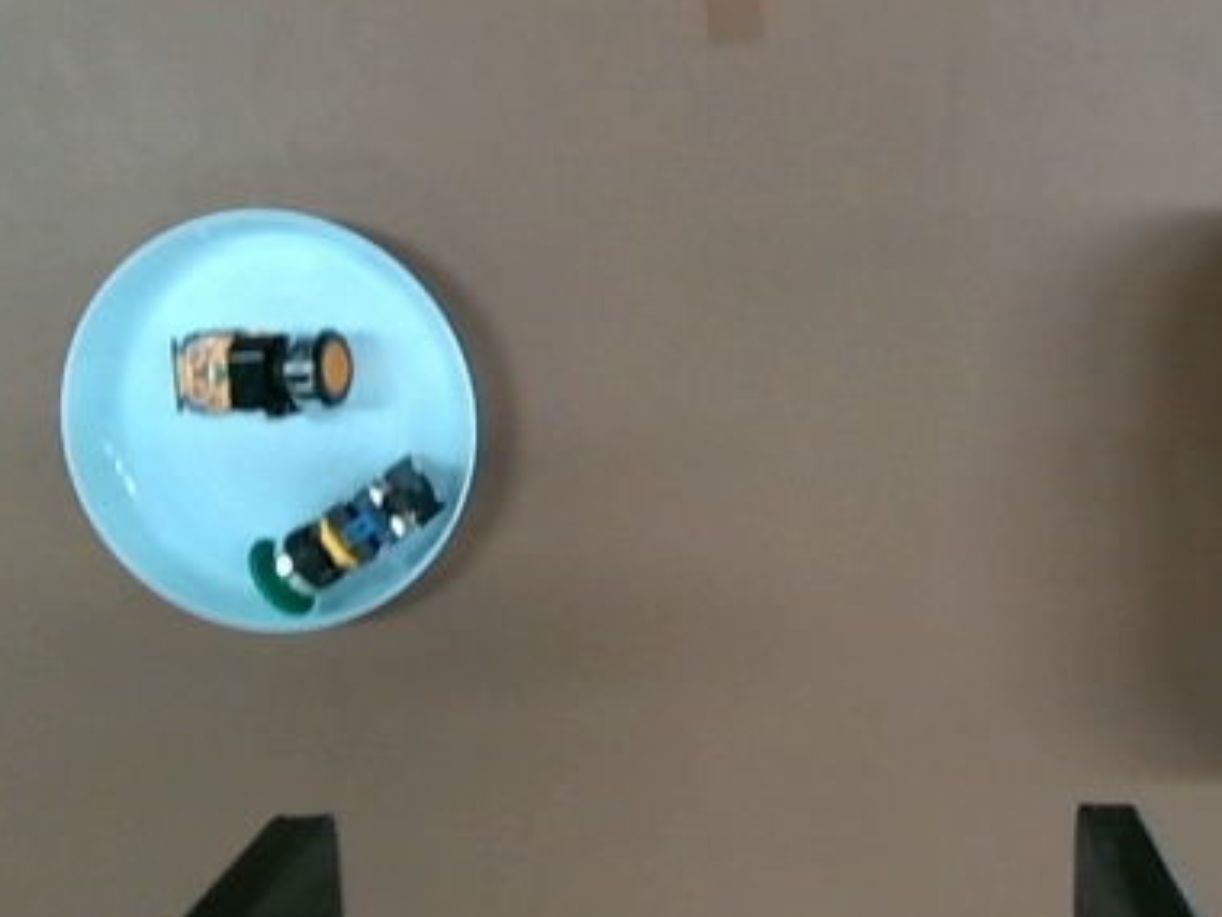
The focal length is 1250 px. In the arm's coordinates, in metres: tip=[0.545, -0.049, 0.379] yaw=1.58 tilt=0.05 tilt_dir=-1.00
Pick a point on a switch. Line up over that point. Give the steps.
Switch: pixel (352, 535)
Going straight down, the gripper lands at: (810, 401)
Offset right in the picture ≈ -0.192 m
Offset up in the picture ≈ -0.049 m
Picture right, in the arm's axes = (cos(yaw), sin(yaw)) = (cos(1.58), sin(1.58)) = (-0.009, 1.000)
Picture up, in the arm's axes = (-sin(yaw), cos(yaw)) = (-1.000, -0.009)
Move = offset right × picture right + offset up × picture up = -0.192 × (-0.009, 1.000) + (-0.049) × (-1.000, -0.009) = (0.051, -0.192) m
Target = tip + move = (0.545, -0.049) + (0.051, -0.192) = (0.596, -0.241) m
Length of the move = √(0.051² + (-0.192)²) = 0.199 m
Lined up before moving (within 0.02 m)? 0.199 ≥ 0.02, so no
